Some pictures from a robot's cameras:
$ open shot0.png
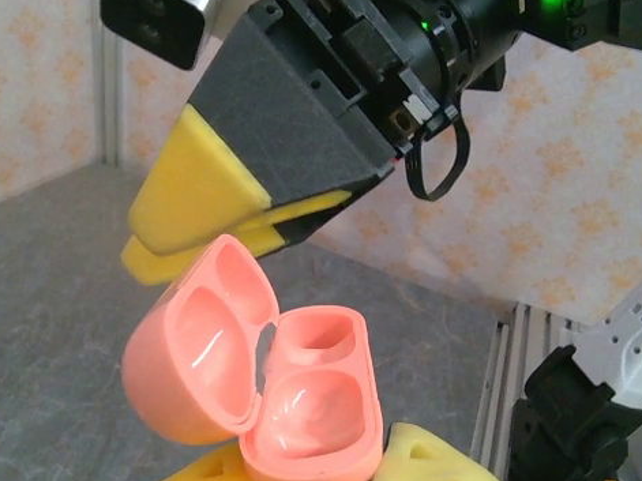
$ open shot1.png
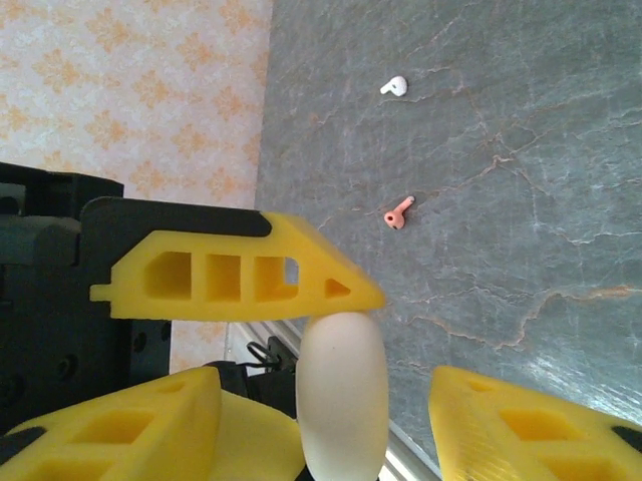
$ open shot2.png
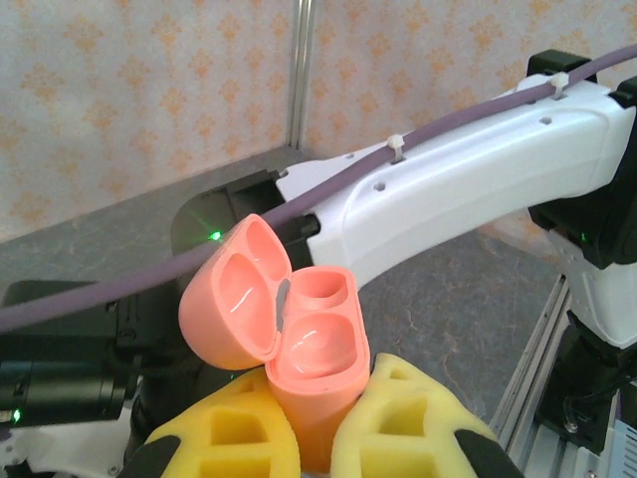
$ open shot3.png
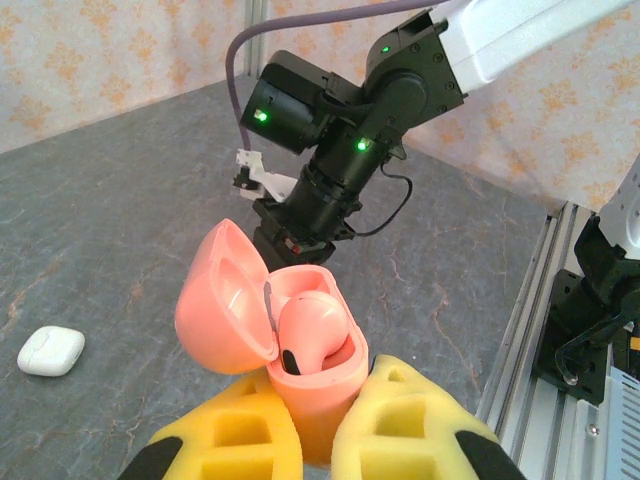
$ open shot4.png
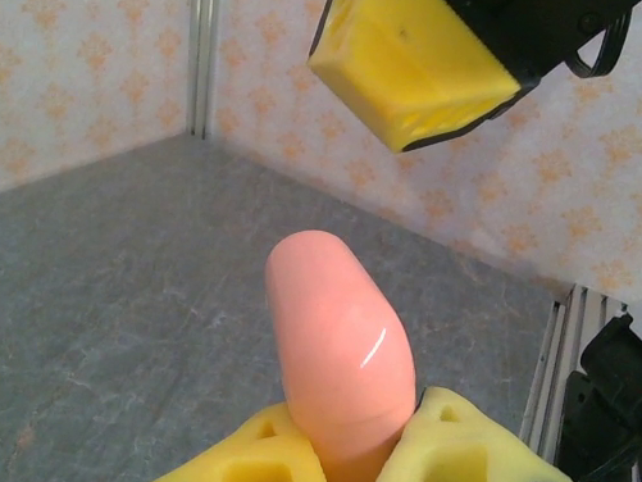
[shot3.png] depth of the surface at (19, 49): 538 mm.
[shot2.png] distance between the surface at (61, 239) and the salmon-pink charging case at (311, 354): 685 mm.
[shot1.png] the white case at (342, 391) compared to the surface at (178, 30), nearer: The white case at (342, 391).
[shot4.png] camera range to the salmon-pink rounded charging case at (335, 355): 75 mm.
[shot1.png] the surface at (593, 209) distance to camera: 213 mm.
